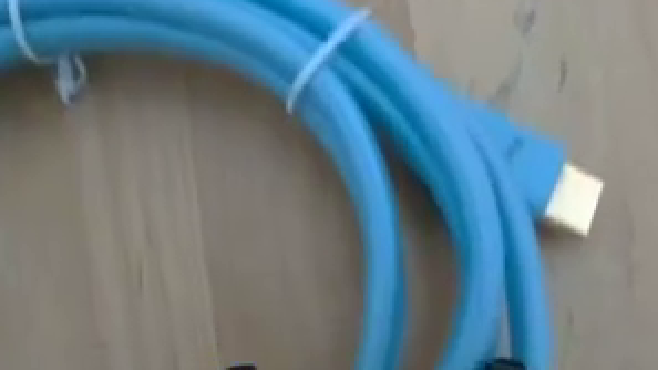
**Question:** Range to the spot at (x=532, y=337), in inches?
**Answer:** Close to 4.6 inches.

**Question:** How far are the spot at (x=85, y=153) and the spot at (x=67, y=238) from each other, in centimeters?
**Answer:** About 1.8 centimeters, straight-line.

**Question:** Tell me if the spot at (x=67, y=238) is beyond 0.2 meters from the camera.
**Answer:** No

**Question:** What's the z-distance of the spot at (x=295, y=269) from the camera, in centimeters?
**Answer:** Maybe 14.0 centimeters.

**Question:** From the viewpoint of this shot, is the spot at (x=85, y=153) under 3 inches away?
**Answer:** No

